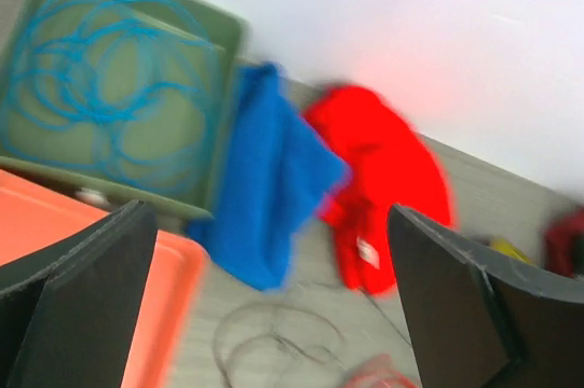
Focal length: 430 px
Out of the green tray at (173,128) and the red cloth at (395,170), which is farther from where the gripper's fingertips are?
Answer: the red cloth
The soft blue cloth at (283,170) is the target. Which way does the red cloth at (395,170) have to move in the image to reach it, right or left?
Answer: left
